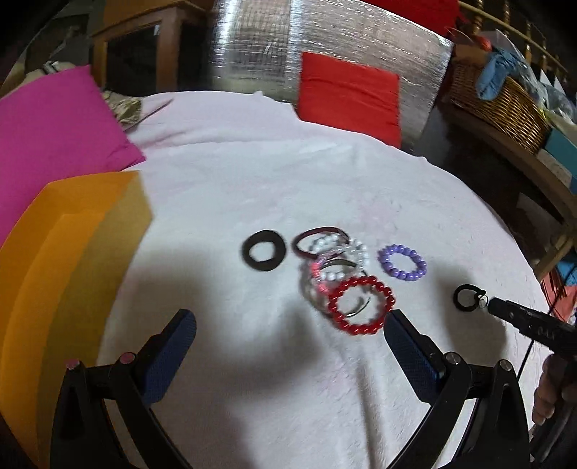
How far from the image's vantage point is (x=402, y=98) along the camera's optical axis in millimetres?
706

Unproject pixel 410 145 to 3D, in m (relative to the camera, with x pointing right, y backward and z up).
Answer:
(0.591, -0.872, 0.492)

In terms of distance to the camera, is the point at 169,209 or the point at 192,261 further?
the point at 169,209

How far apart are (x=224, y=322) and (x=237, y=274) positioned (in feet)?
0.159

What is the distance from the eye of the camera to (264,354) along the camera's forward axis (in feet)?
0.492

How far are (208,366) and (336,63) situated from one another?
946 mm

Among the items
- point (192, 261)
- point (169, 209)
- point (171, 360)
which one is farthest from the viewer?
point (169, 209)

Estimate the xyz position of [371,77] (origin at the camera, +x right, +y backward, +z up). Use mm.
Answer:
(322, -622, 659)

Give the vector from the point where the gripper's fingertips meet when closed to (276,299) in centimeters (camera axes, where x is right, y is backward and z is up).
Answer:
(-1.0, -5.5, -0.9)

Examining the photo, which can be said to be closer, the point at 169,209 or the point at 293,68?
the point at 169,209

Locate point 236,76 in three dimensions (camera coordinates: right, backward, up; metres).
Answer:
(-0.218, -0.708, 0.718)

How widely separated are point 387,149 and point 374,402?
1.966 feet

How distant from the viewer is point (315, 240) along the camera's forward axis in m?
0.239

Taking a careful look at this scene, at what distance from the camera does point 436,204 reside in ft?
1.184

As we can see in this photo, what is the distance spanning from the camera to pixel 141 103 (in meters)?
0.336

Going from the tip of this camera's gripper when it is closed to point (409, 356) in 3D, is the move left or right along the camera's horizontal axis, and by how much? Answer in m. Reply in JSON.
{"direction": "right", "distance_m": 0.051}

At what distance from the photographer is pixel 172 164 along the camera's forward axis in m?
0.326

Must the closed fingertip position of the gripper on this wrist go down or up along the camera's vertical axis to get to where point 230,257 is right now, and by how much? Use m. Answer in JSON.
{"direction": "up", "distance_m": 0.026}

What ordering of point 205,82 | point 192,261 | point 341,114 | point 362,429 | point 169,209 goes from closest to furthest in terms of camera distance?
1. point 362,429
2. point 192,261
3. point 169,209
4. point 341,114
5. point 205,82

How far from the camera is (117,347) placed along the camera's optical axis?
0.408 ft

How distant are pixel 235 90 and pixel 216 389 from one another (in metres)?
1.013

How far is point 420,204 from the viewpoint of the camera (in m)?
0.341

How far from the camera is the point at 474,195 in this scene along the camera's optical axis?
1.669 feet

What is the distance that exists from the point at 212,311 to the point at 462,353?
0.822 ft

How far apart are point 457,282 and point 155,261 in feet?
1.153

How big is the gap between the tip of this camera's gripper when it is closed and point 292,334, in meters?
0.048

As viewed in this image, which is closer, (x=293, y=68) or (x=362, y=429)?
(x=362, y=429)
